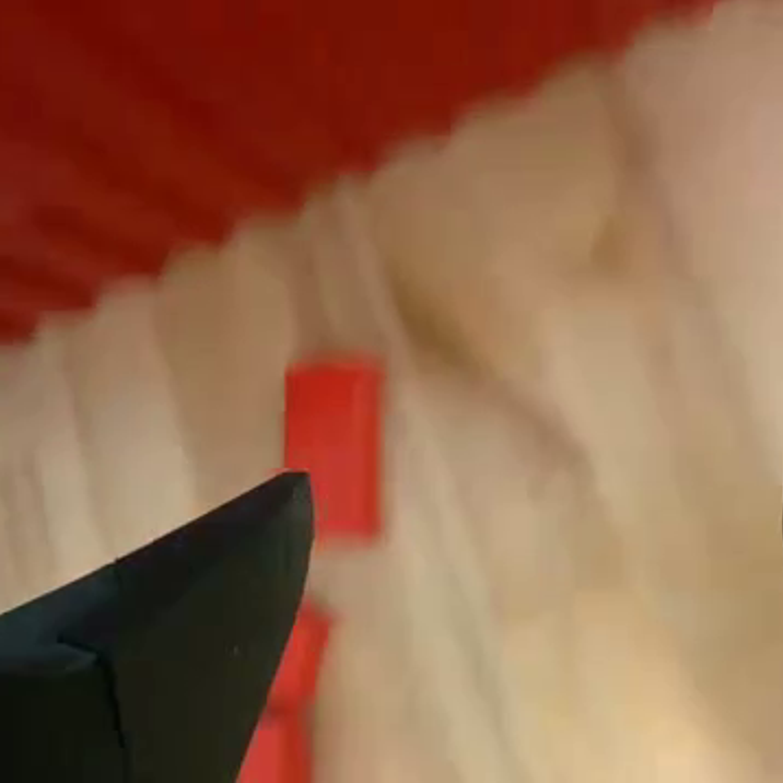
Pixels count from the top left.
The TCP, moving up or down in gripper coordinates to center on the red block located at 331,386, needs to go 2.6 centimeters down.
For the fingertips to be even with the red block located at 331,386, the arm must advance 12.3 centimeters.
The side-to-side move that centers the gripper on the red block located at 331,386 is 6.5 centimeters to the left.
